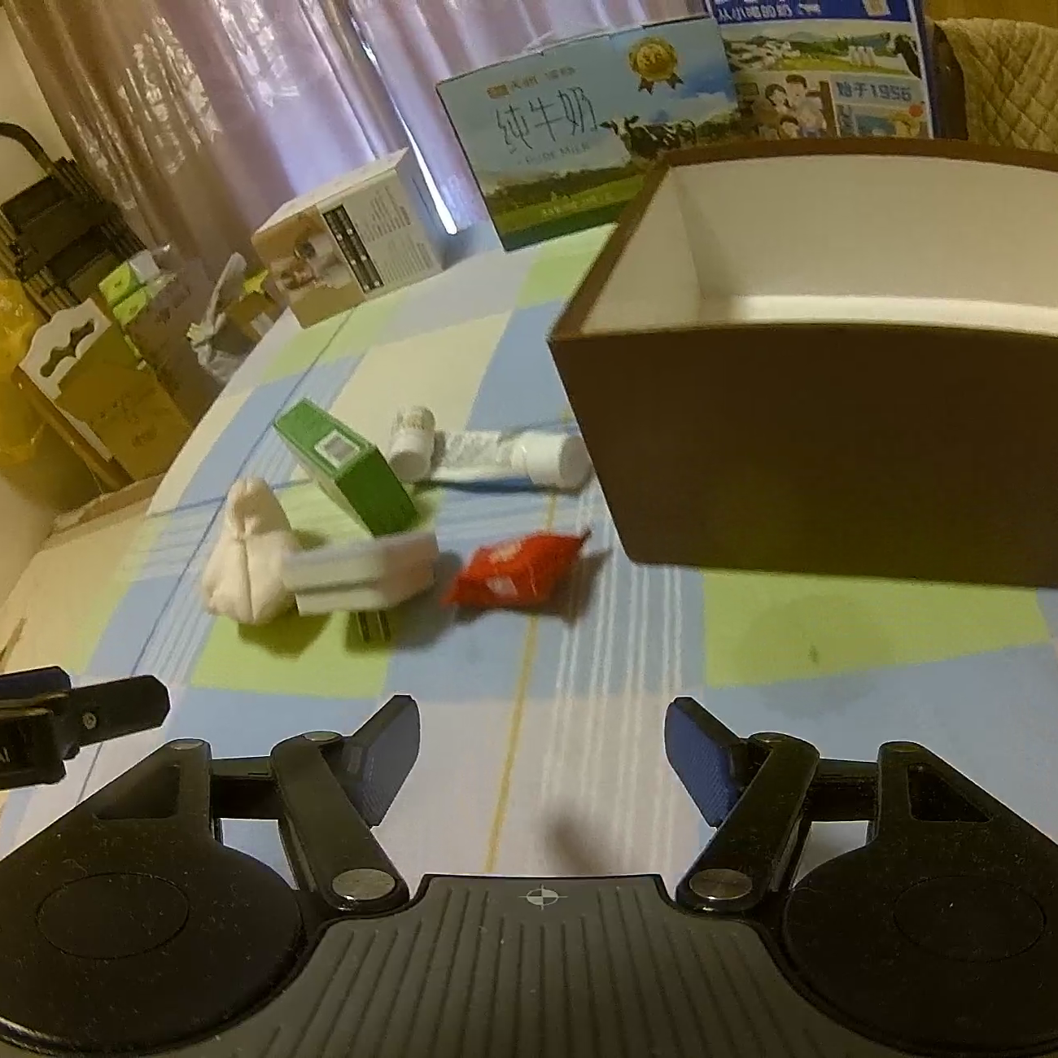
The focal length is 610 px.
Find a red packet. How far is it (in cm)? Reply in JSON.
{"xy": [522, 570], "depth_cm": 26.0}
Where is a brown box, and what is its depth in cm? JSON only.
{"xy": [861, 358], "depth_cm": 15.5}
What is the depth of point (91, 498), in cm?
131.0
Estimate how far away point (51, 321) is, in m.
1.085
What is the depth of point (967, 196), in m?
0.259
